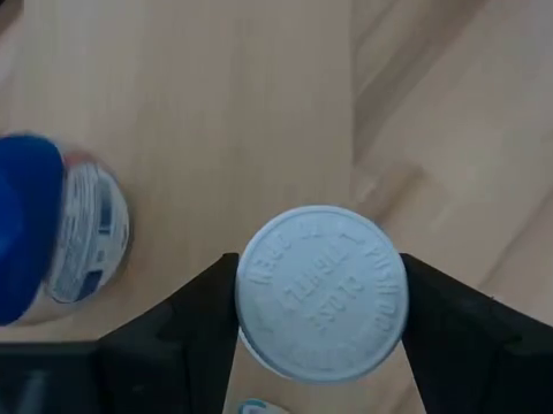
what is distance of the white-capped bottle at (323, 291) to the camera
8.9 cm
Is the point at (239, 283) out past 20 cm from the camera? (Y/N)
N
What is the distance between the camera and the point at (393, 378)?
23.3 cm
